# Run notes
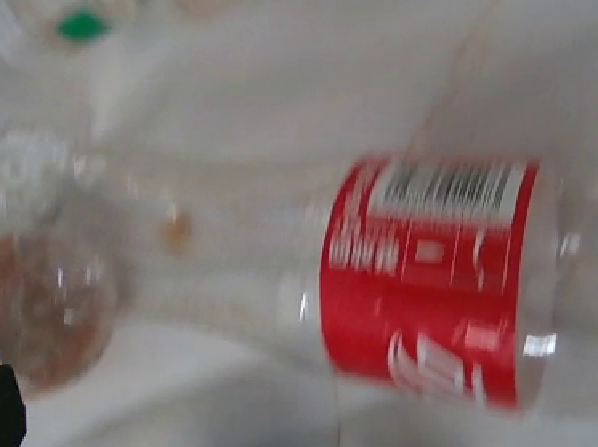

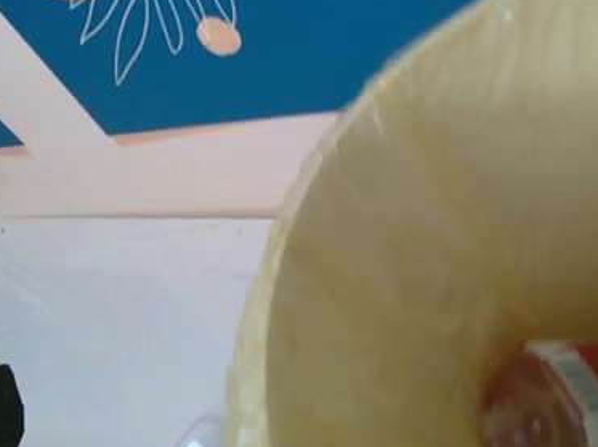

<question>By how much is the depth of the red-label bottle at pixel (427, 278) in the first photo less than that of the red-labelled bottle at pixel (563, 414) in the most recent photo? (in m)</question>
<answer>0.13</answer>
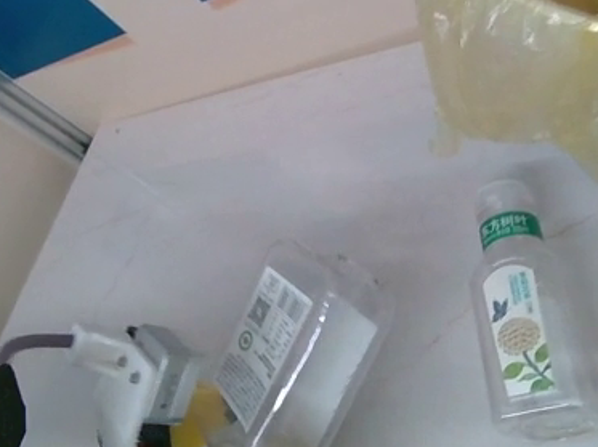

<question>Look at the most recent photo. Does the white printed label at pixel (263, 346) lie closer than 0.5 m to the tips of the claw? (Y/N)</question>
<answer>Y</answer>
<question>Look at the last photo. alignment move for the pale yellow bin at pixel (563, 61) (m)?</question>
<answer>right: 0.06 / up: 0.03</answer>
